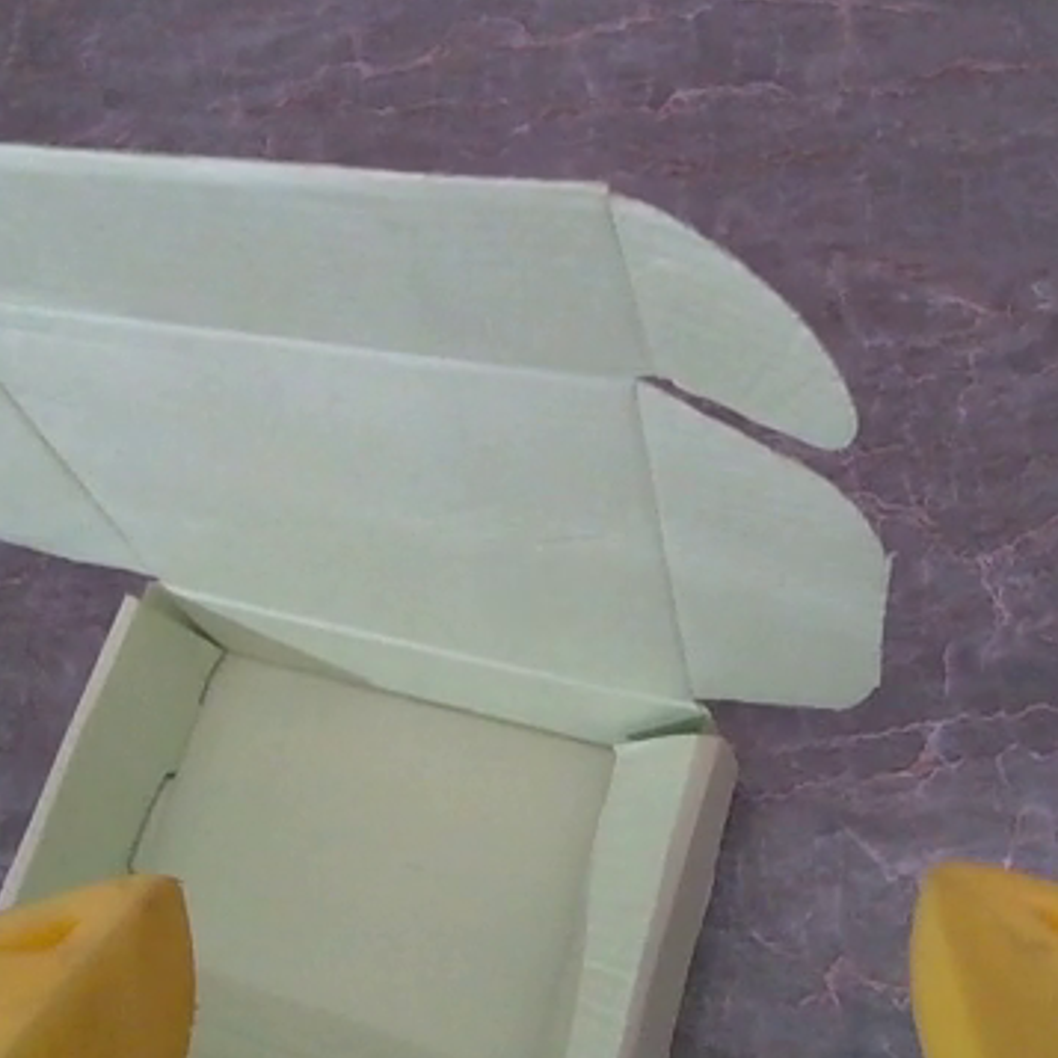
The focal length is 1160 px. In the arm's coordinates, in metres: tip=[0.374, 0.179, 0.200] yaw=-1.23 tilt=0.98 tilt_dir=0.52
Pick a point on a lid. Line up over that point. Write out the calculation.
Lid: at (342, 404)
Going straight down, the gripper lands at: (763, 1044)
Gap right in the image ≈ -0.049 m
Gap up in the image ≈ 0.092 m
Image right, in the arm's axes = (cos(yaw), sin(yaw)) = (cos(-1.23), sin(-1.23)) = (0.334, -0.942)
Image up, in the arm's axes = (-sin(yaw), cos(yaw)) = (0.942, 0.334)
Move = gap right * image right + gap up * image up = -0.049 * (0.334, -0.942) + 0.092 * (0.942, 0.334) = (0.070, 0.077) m
New position = tip + move = (0.374, 0.179) + (0.070, 0.077) = (0.444, 0.256) m
Distance to move = sqrt(0.070^2 + 0.077^2) = 0.104 m
Lined up before moving (within 0.02 m)? 0.104 >= 0.02, so no
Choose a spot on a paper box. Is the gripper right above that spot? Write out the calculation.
Paper box: at (460, 567)
Going straight down, the gripper lands at: (763, 1044)
Gap right in the image ≈ -0.044 m
Gap up in the image ≈ 0.082 m
Image right, in the arm's axes = (cos(yaw), sin(yaw)) = (cos(-1.23), sin(-1.23)) = (0.334, -0.942)
Image up, in the arm's axes = (-sin(yaw), cos(yaw)) = (0.942, 0.334)
Move = gap right * image right + gap up * image up = -0.044 * (0.334, -0.942) + 0.082 * (0.942, 0.334) = (0.063, 0.069) m
New position = tip + move = (0.374, 0.179) + (0.063, 0.069) = (0.437, 0.248) m
Distance to move = sqrt(0.063^2 + 0.069^2) = 0.093 m
Lined up (within 0.02 m)? 0.093 >= 0.02, so no
